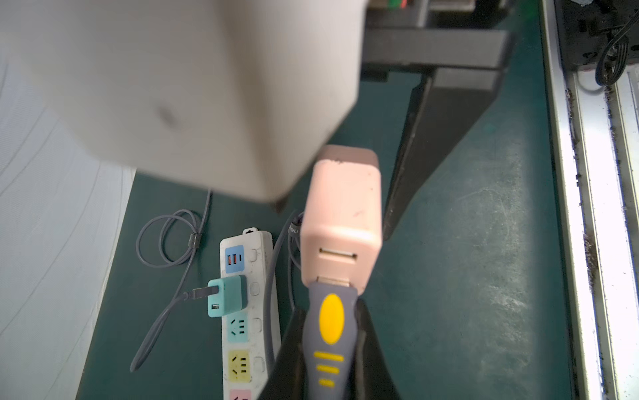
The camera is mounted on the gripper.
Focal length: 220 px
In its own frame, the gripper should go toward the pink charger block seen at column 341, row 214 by 0.7 centimeters right and 5.3 centimeters up.
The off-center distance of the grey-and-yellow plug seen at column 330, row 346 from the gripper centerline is 0.4 centimeters right.
